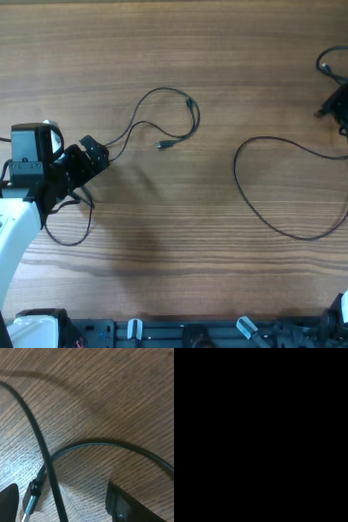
Give me the in-plane correction for aiming the gripper at the metal-tipped plug at (32, 495).
Answer:
0.024 m left / 0.016 m down
What forward advance puts the fingertips level with the metal-tipped plug at (32, 495)?
Answer:
roughly 0.013 m
